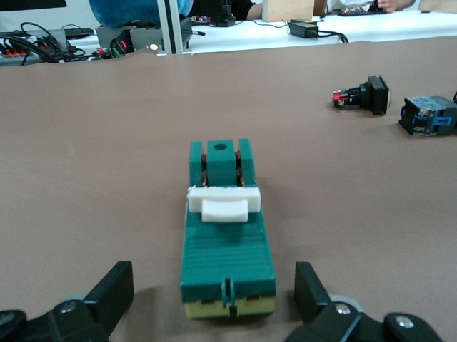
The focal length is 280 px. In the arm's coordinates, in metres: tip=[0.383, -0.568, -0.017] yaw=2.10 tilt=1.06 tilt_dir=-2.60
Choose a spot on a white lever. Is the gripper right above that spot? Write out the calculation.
White lever: pixel (223, 204)
Spot straight below the gripper: (213, 278)
Offset right in the picture ≈ 0.009 m
Offset up in the picture ≈ 0.007 m
Picture right, in the arm's axes = (cos(yaw), sin(yaw)) = (cos(2.10), sin(2.10)) = (-0.505, 0.863)
Picture up, in the arm's axes = (-sin(yaw), cos(yaw)) = (-0.863, -0.505)
Move = offset right · picture right + offset up · picture up = 0.009 · (-0.505, 0.863) + 0.007 · (-0.863, -0.505) = (-0.011, 0.004) m
Goal = tip + move = (0.383, -0.568) + (-0.011, 0.004) = (0.372, -0.564) m
Length of the move = √((-0.011)² + 0.004²) = 0.012 m
Lined up (within 0.02 m)? 0.012 < 0.02, so yes
